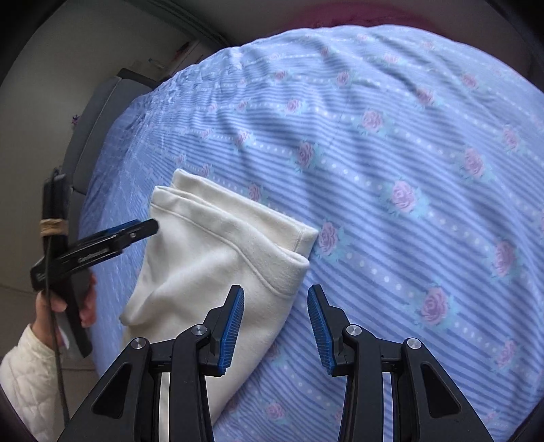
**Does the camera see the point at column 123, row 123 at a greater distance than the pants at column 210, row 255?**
yes

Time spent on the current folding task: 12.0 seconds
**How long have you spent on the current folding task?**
I have spent 12.0 seconds on the current folding task.

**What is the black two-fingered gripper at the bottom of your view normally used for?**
It is normally used for grasping and moving objects.

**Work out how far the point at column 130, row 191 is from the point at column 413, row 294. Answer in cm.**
58 centimeters

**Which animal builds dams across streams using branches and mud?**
The beaver.

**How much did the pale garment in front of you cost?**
I can't tell what the garment cost from a photo.

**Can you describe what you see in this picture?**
A pale garment lies partly folded on a blue and white patterned fabric surface, with black gripper fingers in front of it and a hand holding another black gripper device at the left.

